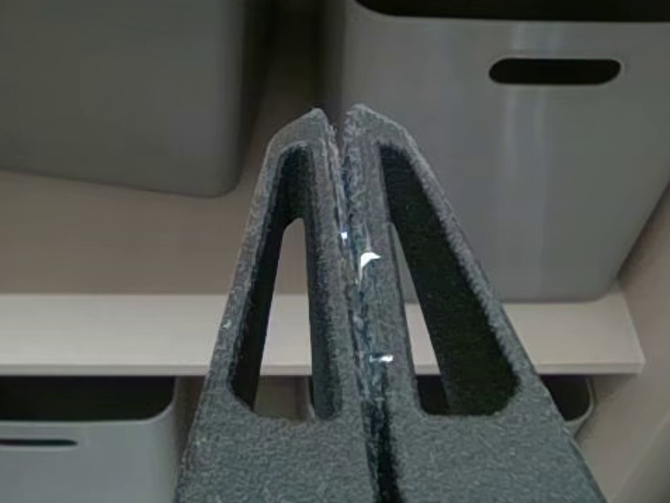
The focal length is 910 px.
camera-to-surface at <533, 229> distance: 0.69 m
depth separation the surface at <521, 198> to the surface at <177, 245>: 0.12 m
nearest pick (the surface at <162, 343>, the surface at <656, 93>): the surface at <656, 93>
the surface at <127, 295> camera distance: 0.74 m
